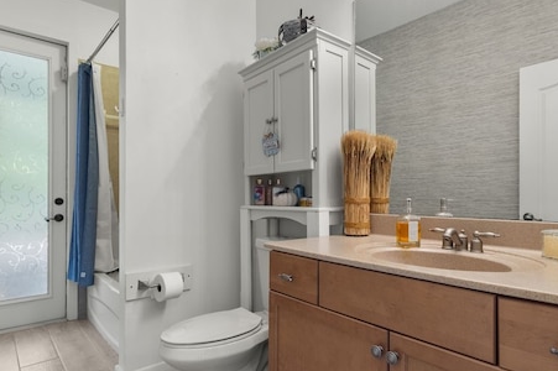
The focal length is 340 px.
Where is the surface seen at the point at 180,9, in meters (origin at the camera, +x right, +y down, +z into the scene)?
(-0.58, -1.05, 2.12)

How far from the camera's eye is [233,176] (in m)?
2.29

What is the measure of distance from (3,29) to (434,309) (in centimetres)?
359

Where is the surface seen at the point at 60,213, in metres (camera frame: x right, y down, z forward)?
(-1.83, 0.24, 3.00)

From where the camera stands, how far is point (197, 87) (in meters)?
2.16

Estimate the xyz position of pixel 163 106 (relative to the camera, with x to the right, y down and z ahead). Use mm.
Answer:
(-654, -450, 2029)

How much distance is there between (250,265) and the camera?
202 cm

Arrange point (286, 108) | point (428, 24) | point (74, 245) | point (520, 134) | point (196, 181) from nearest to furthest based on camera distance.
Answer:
1. point (520, 134)
2. point (428, 24)
3. point (286, 108)
4. point (196, 181)
5. point (74, 245)

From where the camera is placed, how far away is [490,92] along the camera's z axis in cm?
122

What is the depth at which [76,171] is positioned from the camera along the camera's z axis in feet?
9.22

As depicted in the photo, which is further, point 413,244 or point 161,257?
point 161,257

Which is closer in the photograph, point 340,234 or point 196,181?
point 340,234

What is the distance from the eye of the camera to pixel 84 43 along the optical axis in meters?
3.13

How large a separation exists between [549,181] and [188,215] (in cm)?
179

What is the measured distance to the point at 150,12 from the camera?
200 centimetres

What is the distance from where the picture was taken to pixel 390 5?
5.18 feet

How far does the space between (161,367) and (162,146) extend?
4.10ft

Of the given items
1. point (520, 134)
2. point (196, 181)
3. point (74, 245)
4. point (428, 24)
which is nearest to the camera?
point (520, 134)

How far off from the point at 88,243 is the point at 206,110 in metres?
1.39

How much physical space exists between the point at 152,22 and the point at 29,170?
177cm

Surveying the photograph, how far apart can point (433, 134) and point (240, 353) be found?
49.4 inches

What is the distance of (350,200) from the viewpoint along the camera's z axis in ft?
4.95

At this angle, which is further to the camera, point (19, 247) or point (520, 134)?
point (19, 247)
